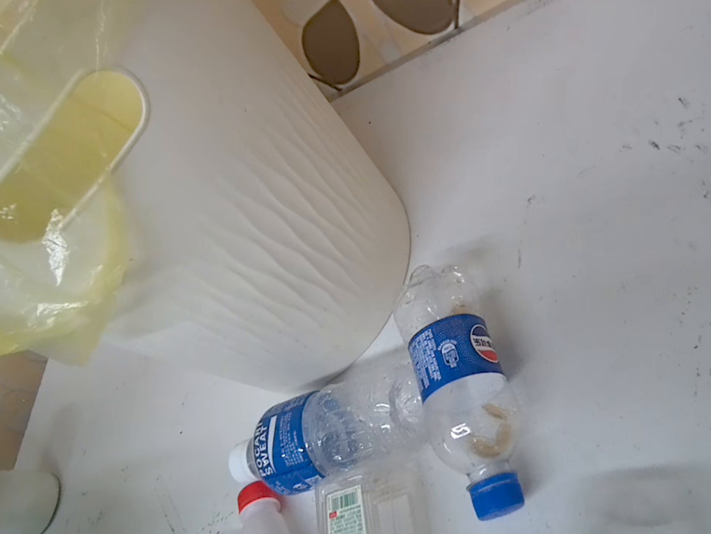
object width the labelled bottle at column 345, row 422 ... 2.1 inches
